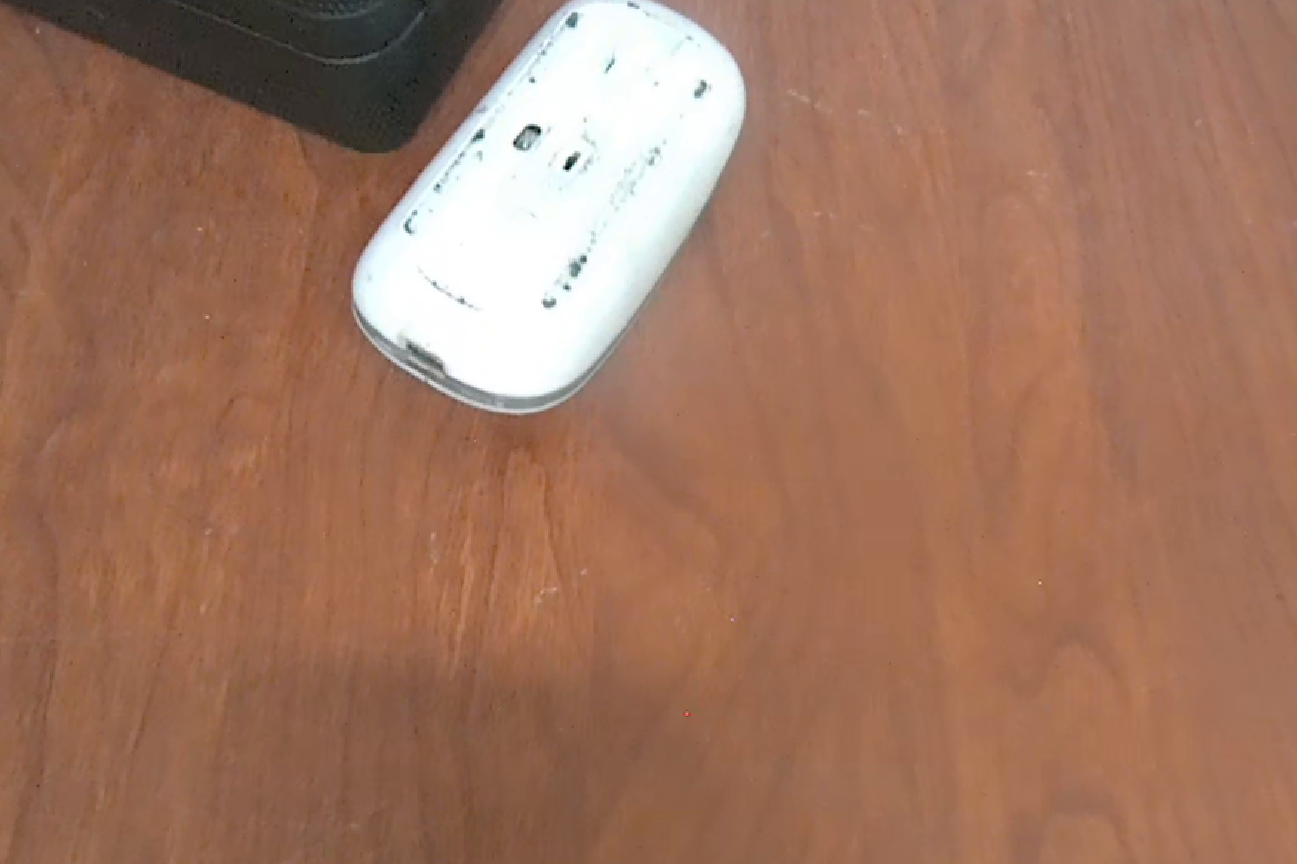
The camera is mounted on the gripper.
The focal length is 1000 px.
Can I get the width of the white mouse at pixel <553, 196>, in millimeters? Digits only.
56
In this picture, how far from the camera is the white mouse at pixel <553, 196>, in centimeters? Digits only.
21.7
